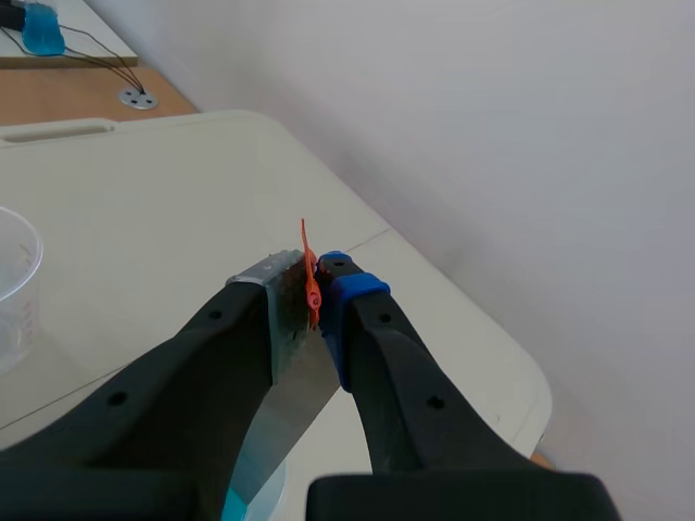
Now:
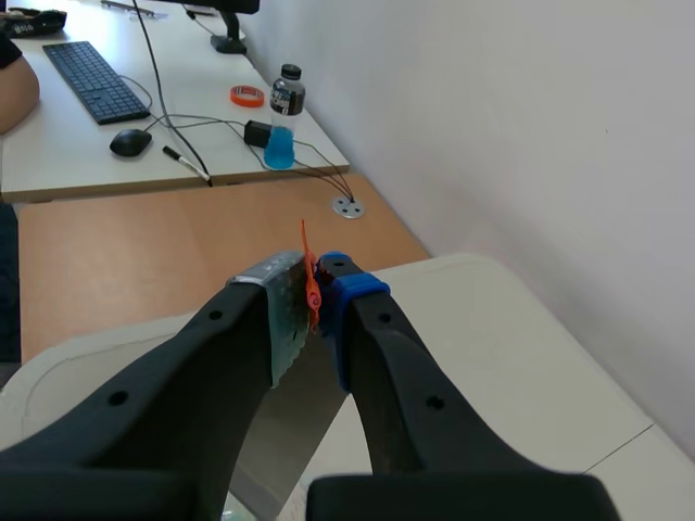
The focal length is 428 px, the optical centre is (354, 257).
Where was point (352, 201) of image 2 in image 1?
[142, 92]
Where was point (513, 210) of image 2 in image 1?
[294, 81]
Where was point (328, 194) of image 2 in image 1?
[114, 86]
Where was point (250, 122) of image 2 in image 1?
out of view
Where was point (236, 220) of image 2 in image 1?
out of view
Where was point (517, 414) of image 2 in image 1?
[280, 225]
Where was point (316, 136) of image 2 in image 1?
[93, 24]
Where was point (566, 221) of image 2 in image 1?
[336, 85]
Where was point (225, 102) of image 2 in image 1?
out of view
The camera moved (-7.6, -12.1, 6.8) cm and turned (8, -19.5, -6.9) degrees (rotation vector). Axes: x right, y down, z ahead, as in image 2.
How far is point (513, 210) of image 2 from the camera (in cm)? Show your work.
Same point in image 1: (294, 81)
Lens distortion: small
Without the rotation = (294, 81) rotated by (-8, 19.5, 6.9) degrees = (458, 148)
Shift in y = 148 - 210 = -62 px
Pixels from centre = 148 - 257 = -109 px
Depth = (focal length * move down - pixels from centre * move ahead) / shift = (428 * (-12.1) - (-109) * 6.8) / (-62) = (-5178.8 - (-741.2)) / (-62) = -4437.6 / (-62) = 71.6 cm
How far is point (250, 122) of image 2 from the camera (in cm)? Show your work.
Same point in image 1: out of view, so can't triangulate
Depth by eye ~ 99.1 cm
